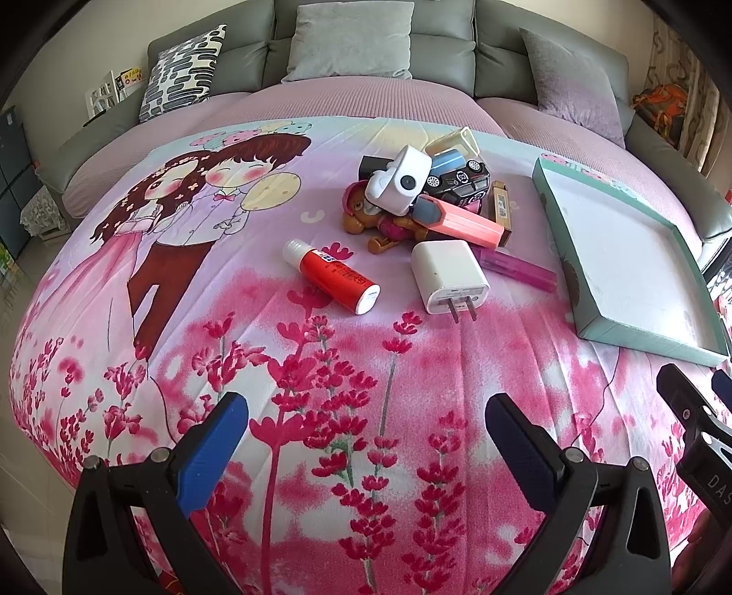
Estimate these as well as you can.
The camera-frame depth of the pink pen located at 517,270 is seven inches.
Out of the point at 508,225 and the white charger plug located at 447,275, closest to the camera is the white charger plug located at 447,275.
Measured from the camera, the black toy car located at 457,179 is eight inches away.
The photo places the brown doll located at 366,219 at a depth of eight inches.
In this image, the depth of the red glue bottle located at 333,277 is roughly seven inches.
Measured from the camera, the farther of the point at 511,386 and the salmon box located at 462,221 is the salmon box located at 462,221.
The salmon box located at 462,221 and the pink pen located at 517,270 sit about two inches from each other.
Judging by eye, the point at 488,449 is five inches from the camera.
